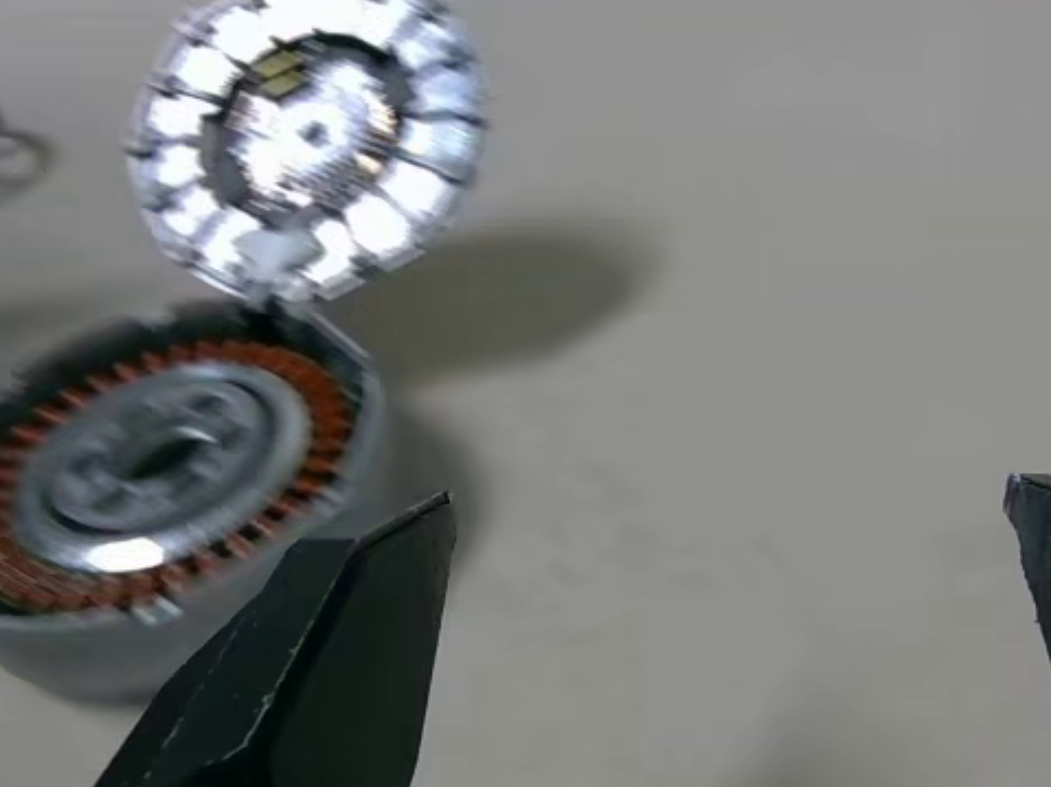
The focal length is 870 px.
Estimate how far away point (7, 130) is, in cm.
34.2
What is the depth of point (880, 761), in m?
0.14
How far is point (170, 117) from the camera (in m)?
0.22
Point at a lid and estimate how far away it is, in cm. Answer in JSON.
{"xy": [308, 139], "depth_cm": 21.4}
